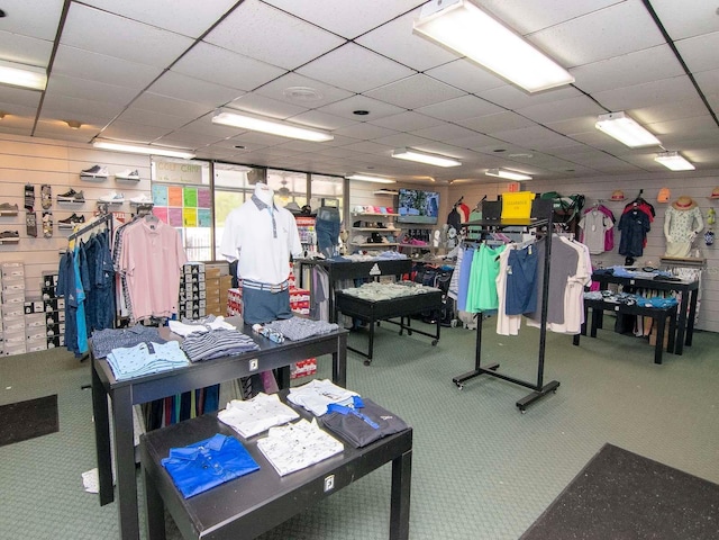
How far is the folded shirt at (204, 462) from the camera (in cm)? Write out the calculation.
Edge pixels: (170, 477), (245, 447)
Physical size ≈ 31.2 cm
Size in the image = √((245 − 170)² + (477 − 447)²) = 81 px
Focal length ≈ 400 px
Distance from the camera = focal length × physical size / size in the image = 400 × 31.2 / 81 = 154.1 cm
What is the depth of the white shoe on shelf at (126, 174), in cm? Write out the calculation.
Edge pixels: (114, 176), (139, 174)
Physical size ≈ 35.2 cm
Size in the image = √((139 − 114)² + (176 − 174)²) = 25 px
Distance from the camera = focal length × physical size / size in the image = 400 × 35.2 / 25 = 563.2 cm
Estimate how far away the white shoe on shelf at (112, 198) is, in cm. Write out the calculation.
Edge pixels: (98, 199), (125, 198)
Physical size ≈ 37.6 cm
Size in the image = √((125 − 98)² + (199 − 198)²) = 27 px
Distance from the camera = focal length × physical size / size in the image = 400 × 37.6 / 27 = 557.0 cm
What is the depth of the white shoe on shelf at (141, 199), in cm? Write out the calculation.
Edge pixels: (129, 199), (153, 200)
Physical size ≈ 34.0 cm
Size in the image = √((153 − 129)² + (200 − 199)²) = 24 px
Distance from the camera = focal length × physical size / size in the image = 400 × 34.0 / 24 = 566.7 cm
